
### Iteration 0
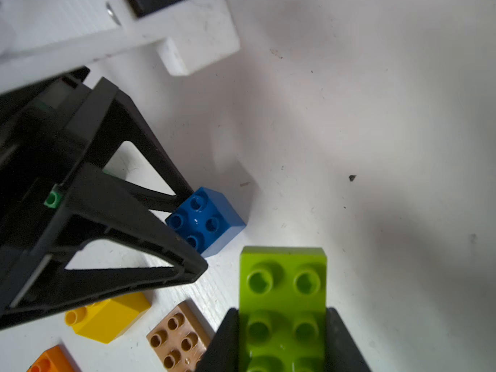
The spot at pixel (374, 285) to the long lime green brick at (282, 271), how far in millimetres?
116 mm.

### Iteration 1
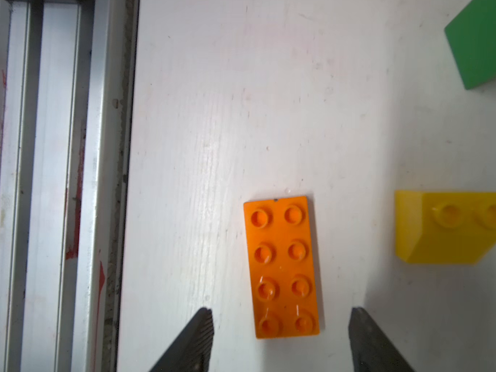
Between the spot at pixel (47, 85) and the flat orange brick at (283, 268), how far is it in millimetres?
160 mm.
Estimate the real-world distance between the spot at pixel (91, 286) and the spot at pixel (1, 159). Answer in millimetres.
84 mm.
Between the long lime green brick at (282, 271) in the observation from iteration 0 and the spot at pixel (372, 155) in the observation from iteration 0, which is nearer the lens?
The long lime green brick at (282, 271) in the observation from iteration 0.
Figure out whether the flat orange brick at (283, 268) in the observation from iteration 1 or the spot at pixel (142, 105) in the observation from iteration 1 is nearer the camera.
The flat orange brick at (283, 268) in the observation from iteration 1.
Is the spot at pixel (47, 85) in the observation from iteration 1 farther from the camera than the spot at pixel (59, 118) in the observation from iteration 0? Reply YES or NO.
YES.
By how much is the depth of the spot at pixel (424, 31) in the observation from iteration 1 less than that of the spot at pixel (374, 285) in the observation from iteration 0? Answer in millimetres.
49 mm.
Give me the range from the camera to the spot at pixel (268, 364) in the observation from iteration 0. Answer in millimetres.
82 mm.
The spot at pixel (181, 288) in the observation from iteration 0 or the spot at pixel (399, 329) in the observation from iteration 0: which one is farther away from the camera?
The spot at pixel (181, 288) in the observation from iteration 0.
